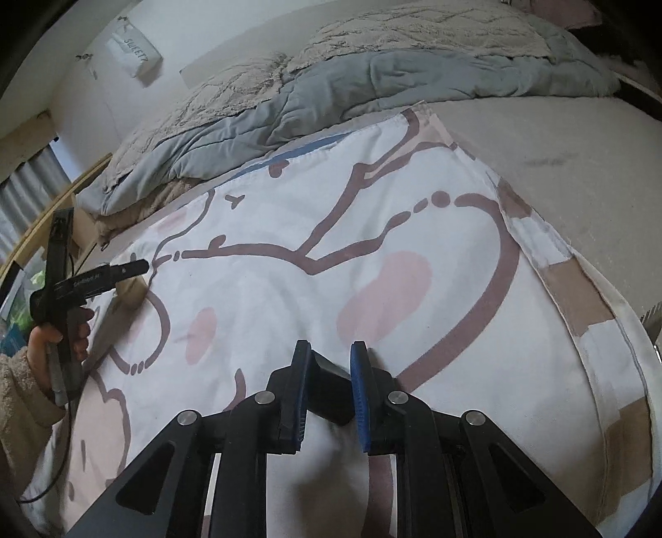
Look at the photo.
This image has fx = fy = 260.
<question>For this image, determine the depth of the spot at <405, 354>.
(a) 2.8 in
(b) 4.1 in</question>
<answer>b</answer>
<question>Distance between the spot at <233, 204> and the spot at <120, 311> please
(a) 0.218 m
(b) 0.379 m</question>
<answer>a</answer>
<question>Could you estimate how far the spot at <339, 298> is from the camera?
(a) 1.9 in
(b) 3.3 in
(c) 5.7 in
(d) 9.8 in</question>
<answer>c</answer>
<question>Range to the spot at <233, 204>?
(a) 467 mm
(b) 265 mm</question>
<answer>b</answer>
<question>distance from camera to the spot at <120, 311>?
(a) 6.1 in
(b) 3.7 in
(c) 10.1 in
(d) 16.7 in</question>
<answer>c</answer>
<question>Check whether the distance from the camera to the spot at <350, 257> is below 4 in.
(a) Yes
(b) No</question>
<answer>b</answer>
